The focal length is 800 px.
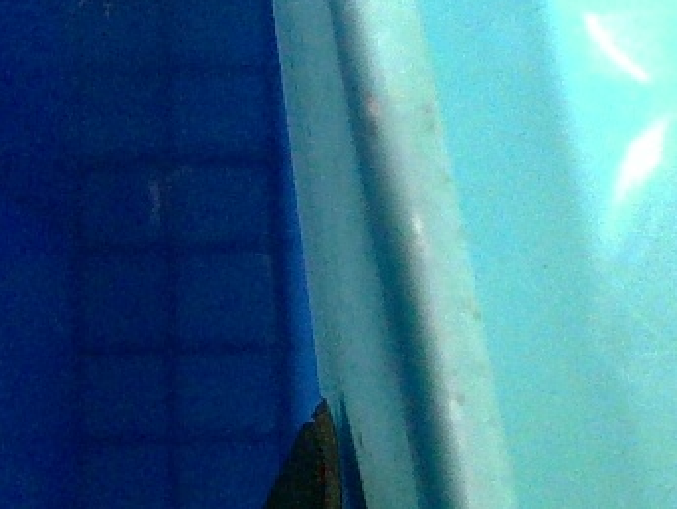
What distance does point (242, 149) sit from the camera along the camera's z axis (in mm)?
261

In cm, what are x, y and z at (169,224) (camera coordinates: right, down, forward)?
(-5.5, -1.0, 25.5)

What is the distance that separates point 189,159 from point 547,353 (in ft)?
0.482

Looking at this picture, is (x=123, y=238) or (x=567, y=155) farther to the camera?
(x=123, y=238)

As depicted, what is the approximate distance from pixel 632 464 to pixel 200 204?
0.519ft

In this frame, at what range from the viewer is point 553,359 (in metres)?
0.151

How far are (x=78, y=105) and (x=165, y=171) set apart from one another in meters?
0.035

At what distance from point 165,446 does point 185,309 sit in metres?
0.043

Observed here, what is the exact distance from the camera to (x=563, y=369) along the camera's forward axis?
0.492ft

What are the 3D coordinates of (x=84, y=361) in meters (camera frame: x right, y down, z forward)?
(-0.080, 0.033, 0.244)

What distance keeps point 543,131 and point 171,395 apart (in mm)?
148

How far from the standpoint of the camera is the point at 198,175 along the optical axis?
258 mm

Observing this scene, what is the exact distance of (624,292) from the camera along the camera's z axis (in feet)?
0.500

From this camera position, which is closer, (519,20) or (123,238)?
(519,20)

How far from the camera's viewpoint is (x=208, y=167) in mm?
259

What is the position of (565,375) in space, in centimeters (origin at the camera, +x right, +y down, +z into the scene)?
(4.1, 2.2, 15.0)

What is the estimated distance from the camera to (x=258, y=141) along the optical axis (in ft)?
0.857

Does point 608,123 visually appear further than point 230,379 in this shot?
No

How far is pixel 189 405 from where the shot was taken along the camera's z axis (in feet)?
0.812

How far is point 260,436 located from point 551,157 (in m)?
0.134

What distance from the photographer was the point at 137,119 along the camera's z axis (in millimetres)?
258
